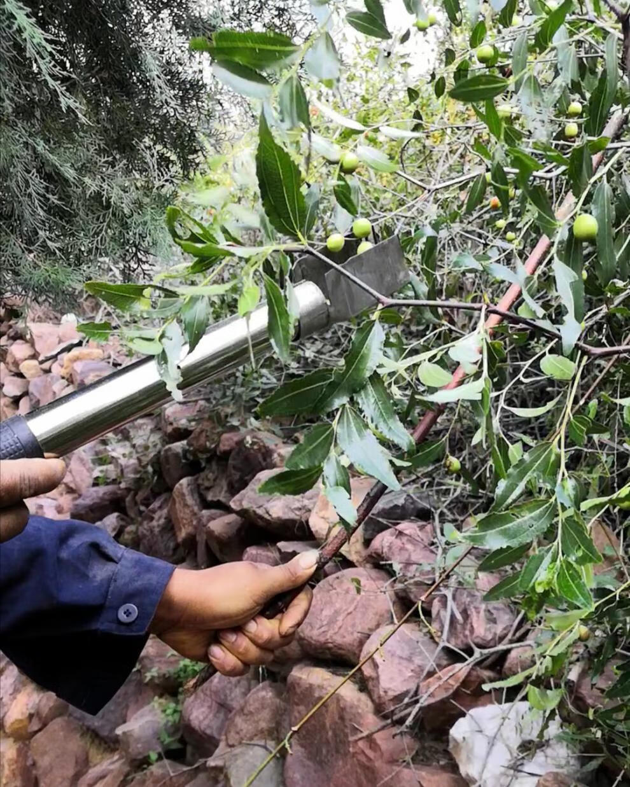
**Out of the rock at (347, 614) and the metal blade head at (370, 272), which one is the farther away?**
The rock

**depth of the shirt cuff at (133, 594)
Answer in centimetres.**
65.3 cm

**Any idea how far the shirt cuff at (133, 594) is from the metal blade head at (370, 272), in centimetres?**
30.3 cm

